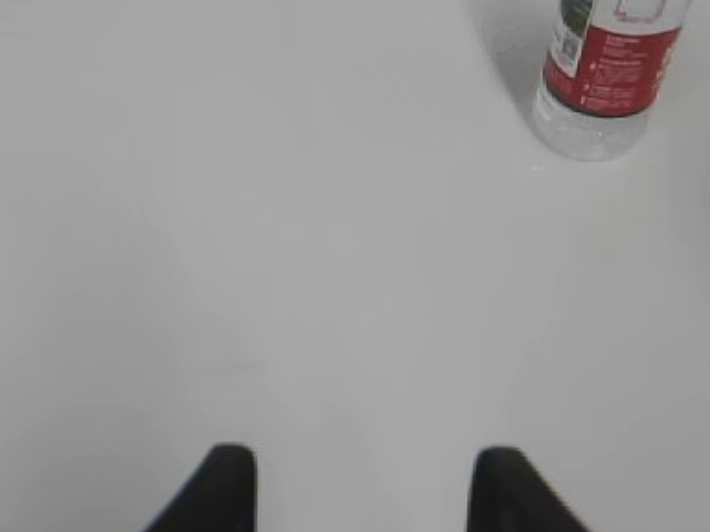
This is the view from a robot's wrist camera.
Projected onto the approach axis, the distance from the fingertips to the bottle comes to 32.6 cm.
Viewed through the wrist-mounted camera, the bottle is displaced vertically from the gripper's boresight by 2.5 cm up.
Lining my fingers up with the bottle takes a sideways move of 12.0 cm to the right.
